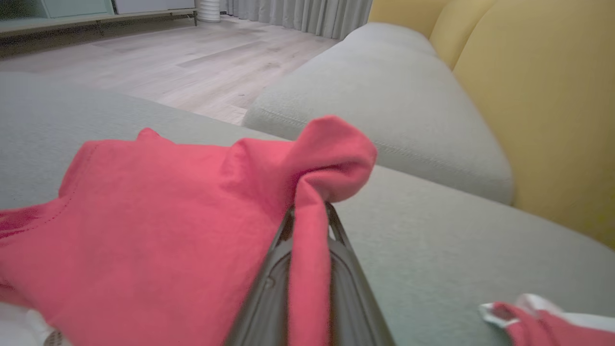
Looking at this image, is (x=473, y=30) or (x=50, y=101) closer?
(x=50, y=101)

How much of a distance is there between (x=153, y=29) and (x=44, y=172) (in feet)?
9.06

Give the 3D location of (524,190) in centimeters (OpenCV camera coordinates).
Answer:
(41.1, -0.3, 43.5)

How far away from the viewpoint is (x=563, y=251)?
246 mm

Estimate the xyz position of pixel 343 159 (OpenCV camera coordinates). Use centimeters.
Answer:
(1.4, -1.3, 9.1)

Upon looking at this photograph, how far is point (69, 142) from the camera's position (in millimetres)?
227

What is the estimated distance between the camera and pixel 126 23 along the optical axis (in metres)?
2.16

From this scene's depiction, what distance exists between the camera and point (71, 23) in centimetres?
144.9

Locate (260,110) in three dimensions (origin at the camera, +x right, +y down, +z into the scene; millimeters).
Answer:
(-95, -162, 470)

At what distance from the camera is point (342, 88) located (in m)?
0.52

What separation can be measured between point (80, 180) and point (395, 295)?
0.719ft

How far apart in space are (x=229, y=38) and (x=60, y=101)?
2.42 meters

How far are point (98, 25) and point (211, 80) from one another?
1564 mm

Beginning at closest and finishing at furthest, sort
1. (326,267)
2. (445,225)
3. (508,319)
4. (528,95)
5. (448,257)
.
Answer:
(326,267) → (508,319) → (448,257) → (445,225) → (528,95)

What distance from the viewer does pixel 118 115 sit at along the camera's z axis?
0.29 m

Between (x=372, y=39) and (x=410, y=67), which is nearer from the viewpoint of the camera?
(x=410, y=67)

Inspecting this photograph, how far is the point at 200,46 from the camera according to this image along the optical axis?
1.92 metres

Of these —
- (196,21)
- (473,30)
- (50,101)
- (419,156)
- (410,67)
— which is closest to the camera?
(50,101)

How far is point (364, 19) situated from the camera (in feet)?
9.46

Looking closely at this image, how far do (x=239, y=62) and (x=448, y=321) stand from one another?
6.514 feet

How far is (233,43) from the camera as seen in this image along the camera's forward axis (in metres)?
2.11

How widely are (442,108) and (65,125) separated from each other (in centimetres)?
66.4

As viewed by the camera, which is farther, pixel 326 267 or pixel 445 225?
pixel 445 225
